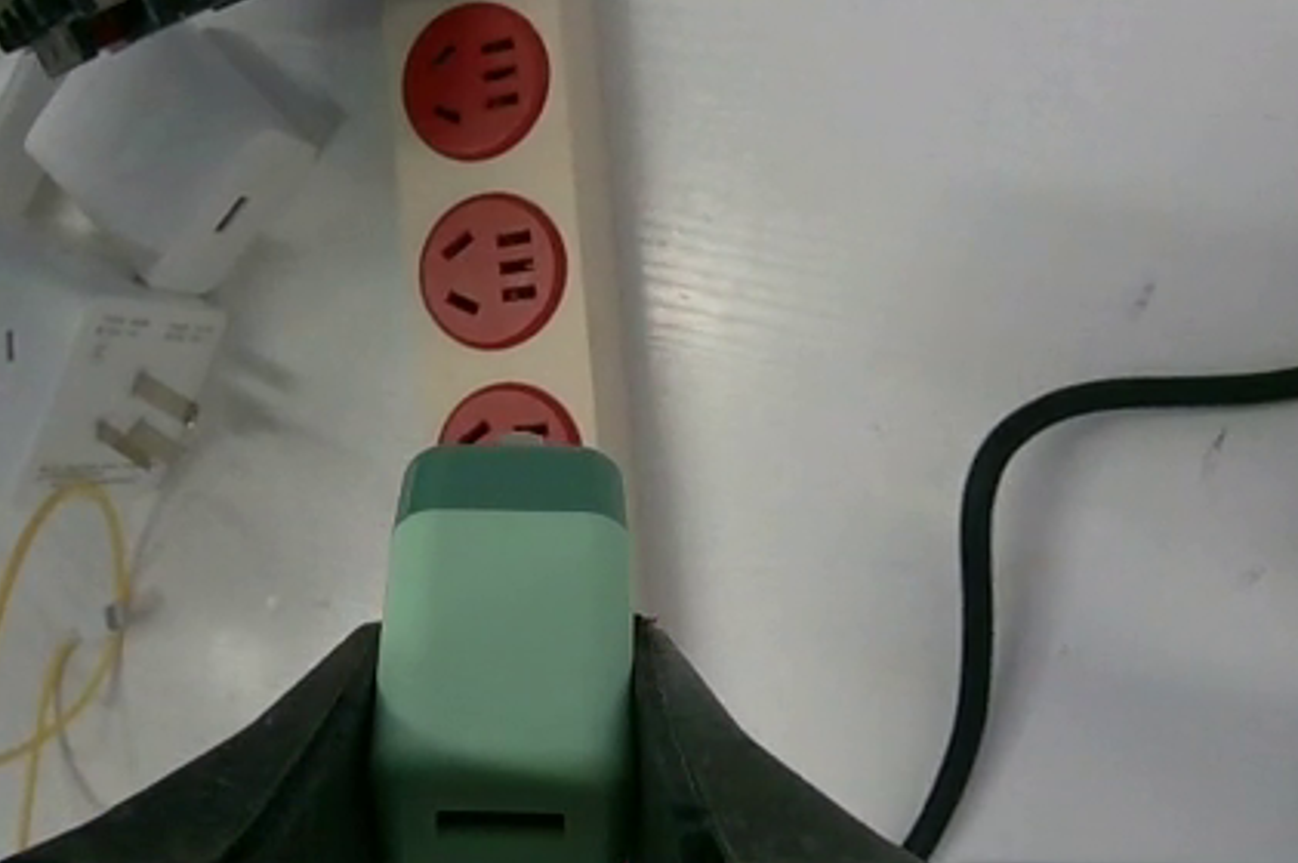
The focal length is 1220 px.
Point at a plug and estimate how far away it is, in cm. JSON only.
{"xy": [510, 695], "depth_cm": 12.0}
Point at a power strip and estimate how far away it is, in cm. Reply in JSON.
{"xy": [510, 109], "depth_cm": 28.5}
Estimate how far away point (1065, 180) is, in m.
0.27
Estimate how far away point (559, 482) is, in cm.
13.8
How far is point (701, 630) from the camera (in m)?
0.31
